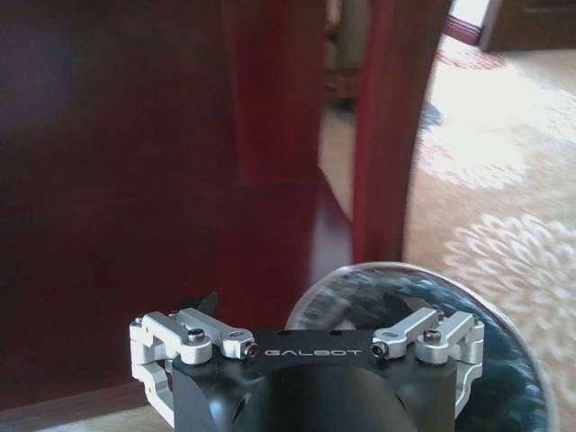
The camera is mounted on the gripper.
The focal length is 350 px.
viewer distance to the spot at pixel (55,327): 56.2 cm
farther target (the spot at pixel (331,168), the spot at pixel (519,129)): the spot at pixel (519,129)
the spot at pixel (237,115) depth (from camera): 72.2 cm
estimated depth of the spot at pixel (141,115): 68.3 cm
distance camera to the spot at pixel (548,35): 174.7 cm
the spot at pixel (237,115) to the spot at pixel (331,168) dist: 38.1 cm
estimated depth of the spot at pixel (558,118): 124.4 cm
